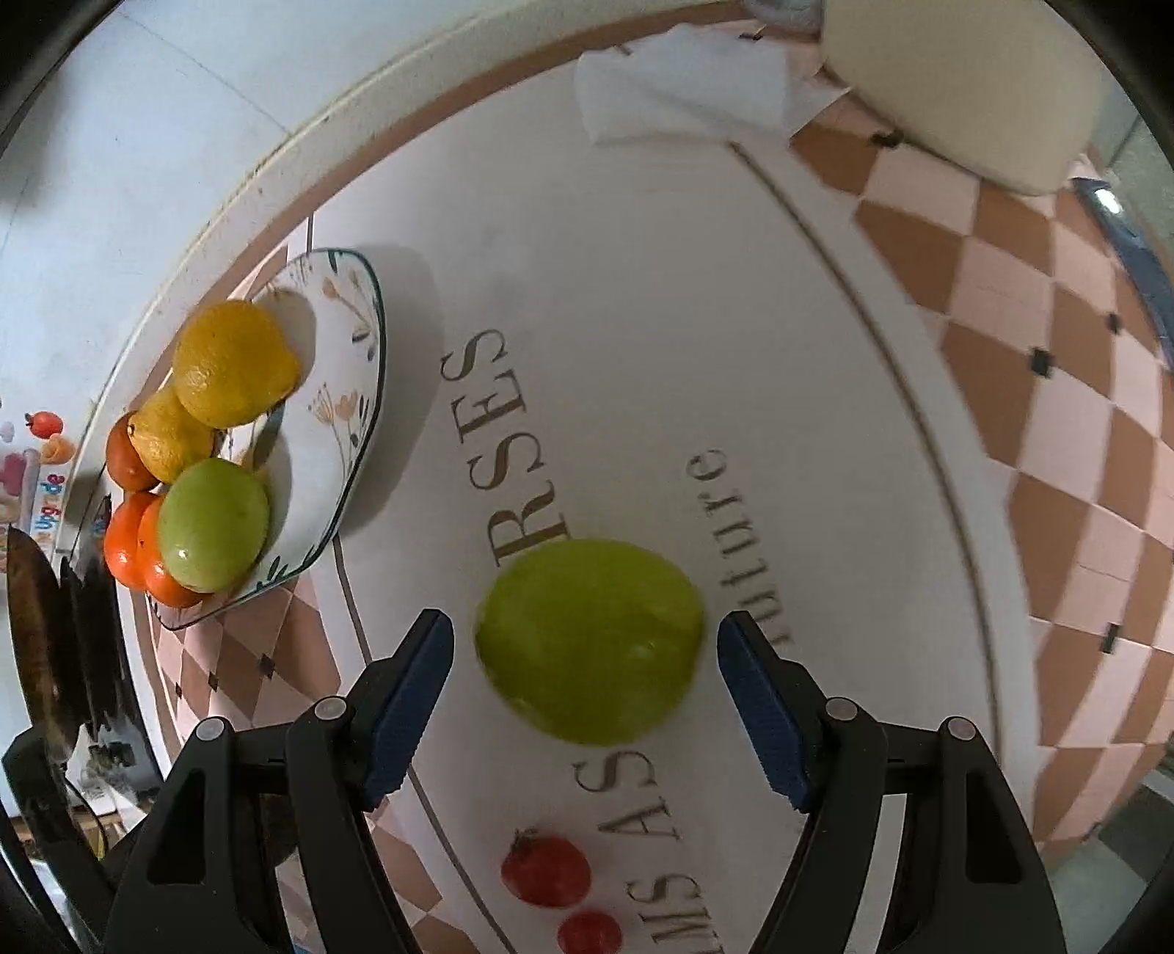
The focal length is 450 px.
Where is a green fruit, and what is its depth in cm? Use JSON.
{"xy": [588, 630], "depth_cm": 9.6}
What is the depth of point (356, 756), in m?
0.06
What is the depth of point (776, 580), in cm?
12.7
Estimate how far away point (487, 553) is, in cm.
15.4
